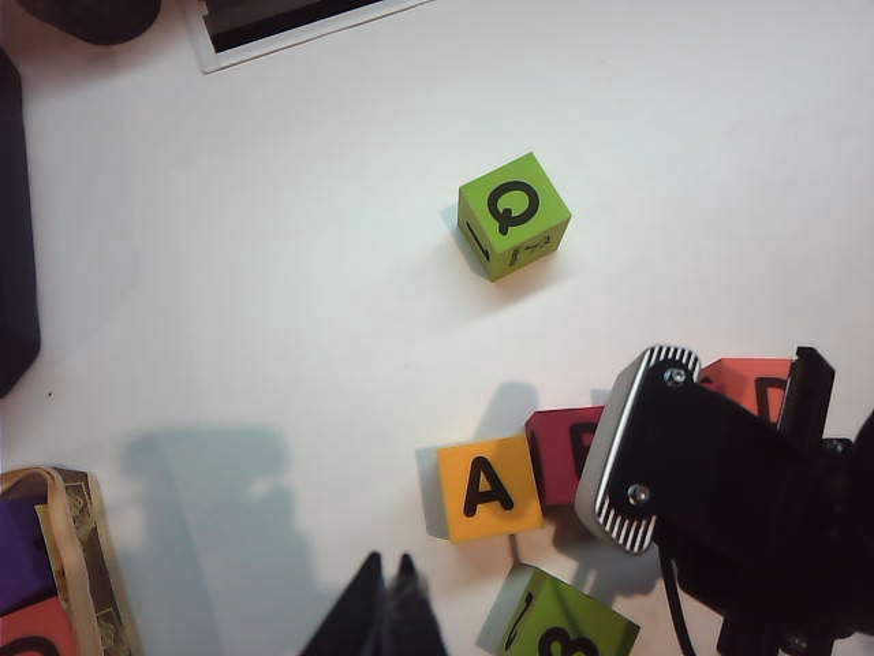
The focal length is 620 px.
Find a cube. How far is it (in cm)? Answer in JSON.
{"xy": [560, 433], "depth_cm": 33.8}
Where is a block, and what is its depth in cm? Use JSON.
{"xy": [514, 217], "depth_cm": 37.4}
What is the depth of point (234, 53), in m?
0.466
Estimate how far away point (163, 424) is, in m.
0.391
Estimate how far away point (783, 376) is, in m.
0.346
